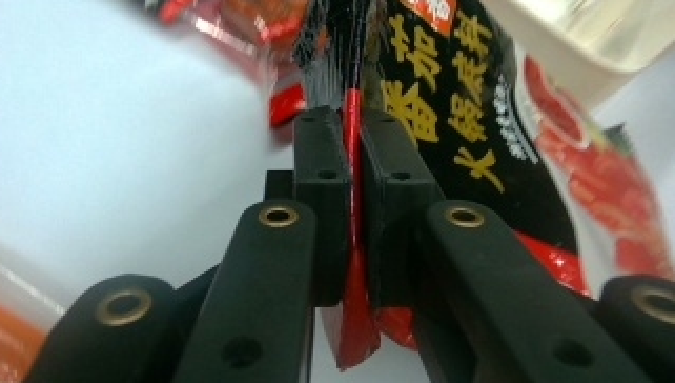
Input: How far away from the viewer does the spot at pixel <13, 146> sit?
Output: 17.6 cm
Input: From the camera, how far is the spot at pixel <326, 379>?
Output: 16.4 cm
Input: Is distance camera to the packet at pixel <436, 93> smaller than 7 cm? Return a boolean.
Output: False
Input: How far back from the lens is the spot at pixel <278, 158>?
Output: 20.8 cm
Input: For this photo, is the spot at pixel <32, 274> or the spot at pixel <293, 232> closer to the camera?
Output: The spot at pixel <293, 232>
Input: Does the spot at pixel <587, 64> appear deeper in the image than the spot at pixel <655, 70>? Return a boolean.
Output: False
